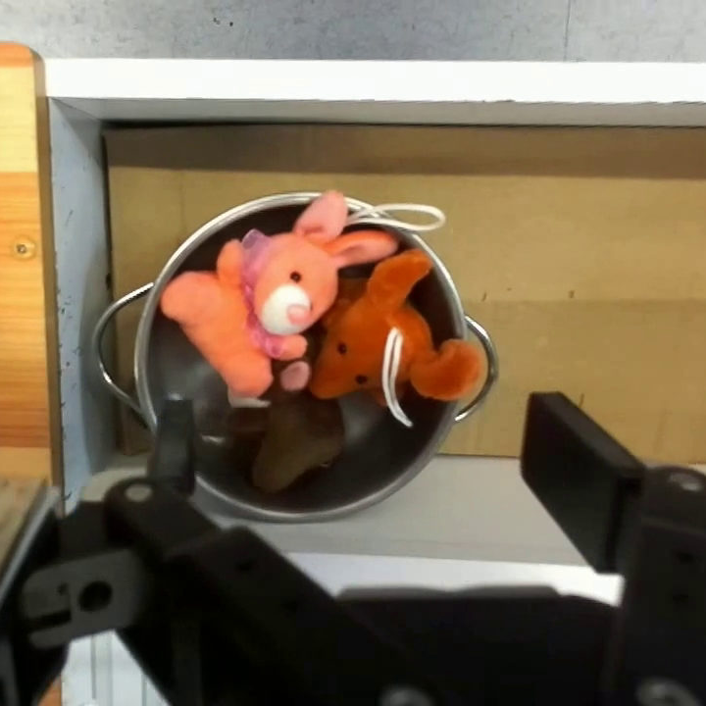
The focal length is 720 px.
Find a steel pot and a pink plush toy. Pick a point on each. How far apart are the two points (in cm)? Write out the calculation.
Steel pot: pixel (376, 452), depth ≈ 28.1 cm
Pink plush toy: pixel (216, 324), depth ≈ 25.7 cm
Gap in the image plane ≈ 7.9 cm
Depth gap = 28.1 - 25.7 = 2.4 cm
Straight-line distance = √(gap in the image plane² + depth gap²) = √(7.9² + 2.4²) = 8.3 cm
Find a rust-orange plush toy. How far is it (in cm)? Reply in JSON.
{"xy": [371, 333], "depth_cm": 26.0}
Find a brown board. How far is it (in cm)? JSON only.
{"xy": [652, 353], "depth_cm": 30.9}
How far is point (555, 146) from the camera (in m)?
0.287
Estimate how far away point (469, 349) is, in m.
0.254
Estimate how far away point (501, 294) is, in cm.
30.5
